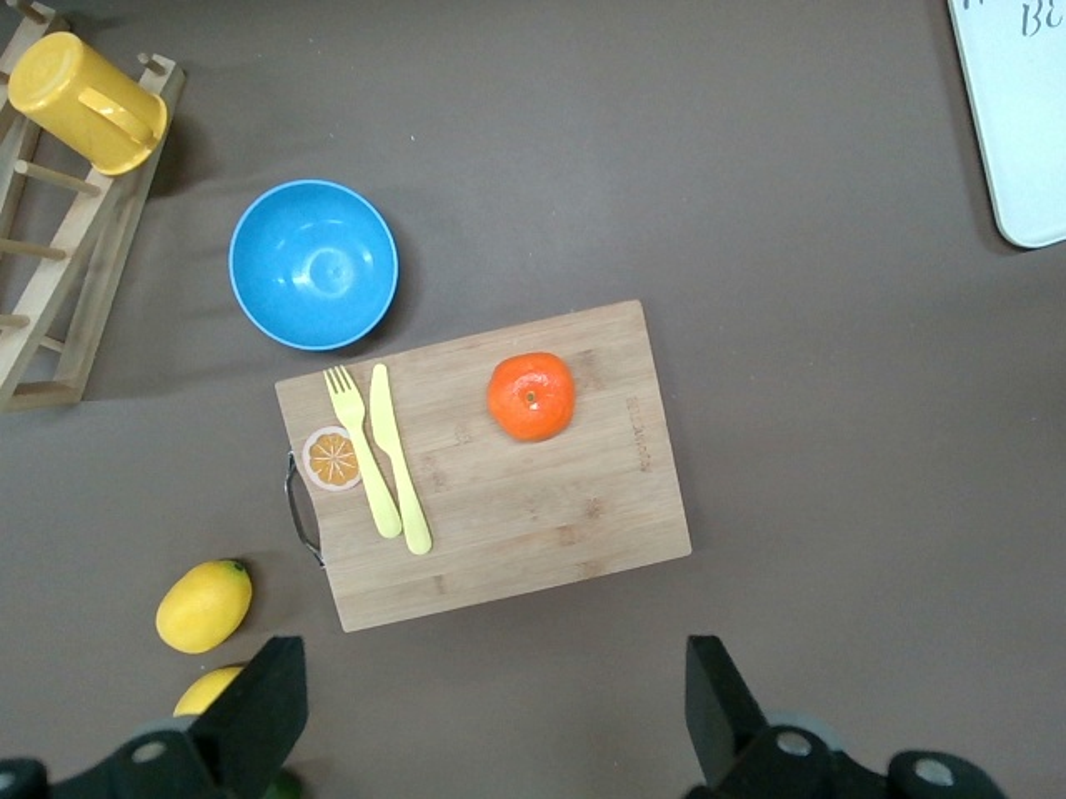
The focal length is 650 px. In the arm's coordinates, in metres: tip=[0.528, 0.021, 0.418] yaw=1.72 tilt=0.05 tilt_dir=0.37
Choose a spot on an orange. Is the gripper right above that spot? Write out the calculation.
Orange: at (530, 387)
Spot straight below the gripper: (520, 421)
Gap right in the image ≈ 0.008 m
Gap up in the image ≈ 0.028 m
Image right, in the arm's axes = (cos(yaw), sin(yaw)) = (cos(1.72), sin(1.72)) = (-0.149, 0.989)
Image up, in the arm's axes = (-sin(yaw), cos(yaw)) = (-0.989, -0.149)
Move = gap right * image right + gap up * image up = 0.008 * (-0.149, 0.989) + 0.028 * (-0.989, -0.149) = (-0.029, 0.004) m
Target = tip + move = (0.528, 0.021) + (-0.029, 0.004) = (0.499, 0.025) m
Distance to move = sqrt((-0.029)^2 + 0.004^2) = 0.029 m
Lined up (within 0.02 m)? 0.029 >= 0.02, so no
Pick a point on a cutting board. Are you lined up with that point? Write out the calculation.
Cutting board: at (575, 506)
Spot straight below the gripper: (520, 421)
Gap right in the image ≈ 0.047 m
Gap up in the image ≈ -0.087 m
Image right, in the arm's axes = (cos(yaw), sin(yaw)) = (cos(1.72), sin(1.72)) = (-0.149, 0.989)
Image up, in the arm's axes = (-sin(yaw), cos(yaw)) = (-0.989, -0.149)
Move = gap right * image right + gap up * image up = 0.047 * (-0.149, 0.989) + (-0.087) * (-0.989, -0.149) = (0.079, 0.059) m
Target = tip + move = (0.528, 0.021) + (0.079, 0.059) = (0.607, 0.080) m
Distance to move = sqrt(0.079^2 + 0.059^2) = 0.099 m
Lined up (within 0.02 m)? 0.099 >= 0.02, so no
